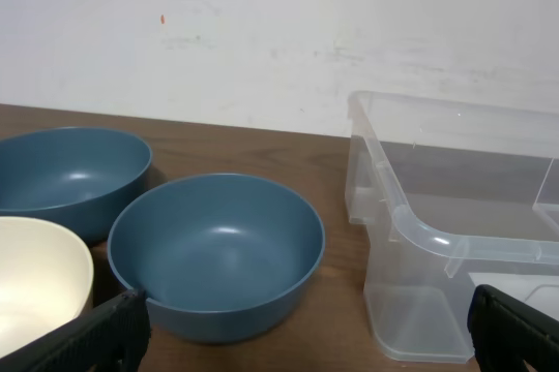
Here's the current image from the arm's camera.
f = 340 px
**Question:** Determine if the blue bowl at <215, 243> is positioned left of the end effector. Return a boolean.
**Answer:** True

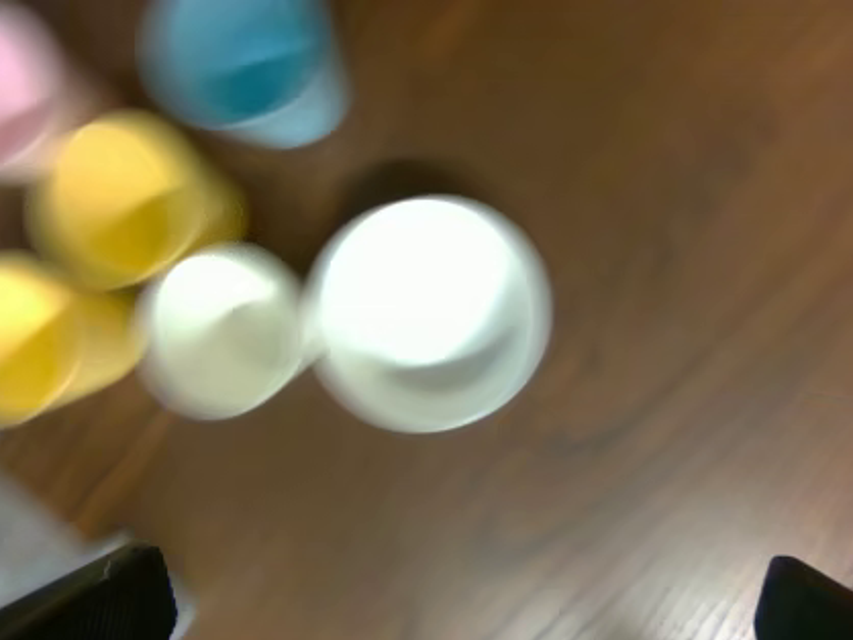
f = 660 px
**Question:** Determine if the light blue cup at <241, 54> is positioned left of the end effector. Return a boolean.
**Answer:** True

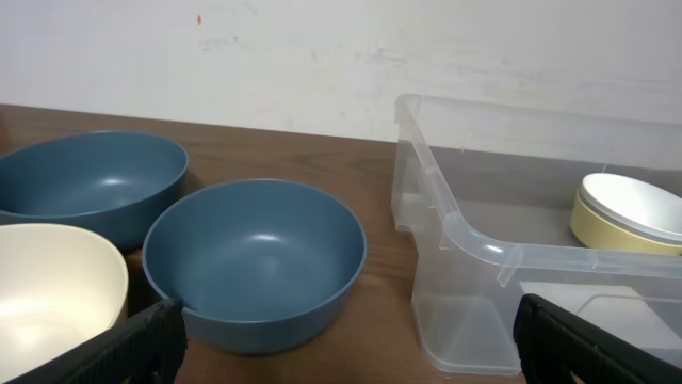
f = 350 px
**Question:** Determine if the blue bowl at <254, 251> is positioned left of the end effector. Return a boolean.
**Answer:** True

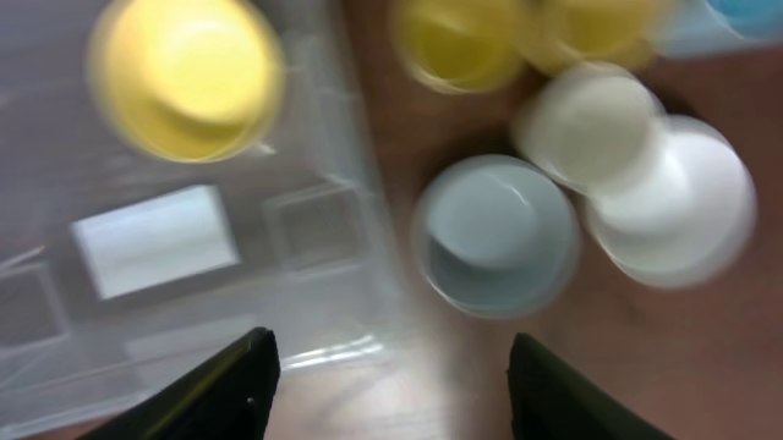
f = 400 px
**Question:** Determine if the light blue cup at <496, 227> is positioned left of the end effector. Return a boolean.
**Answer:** False

